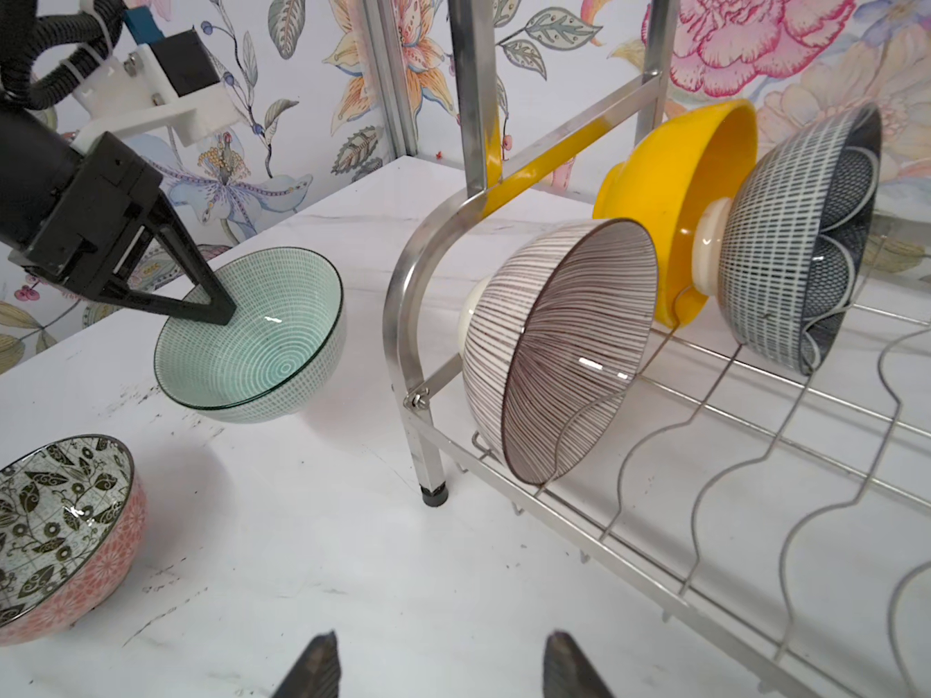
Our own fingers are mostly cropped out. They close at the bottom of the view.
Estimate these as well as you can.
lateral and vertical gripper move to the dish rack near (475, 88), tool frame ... Right 18 millimetres, up 106 millimetres.
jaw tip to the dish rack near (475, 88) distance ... 187 millimetres.
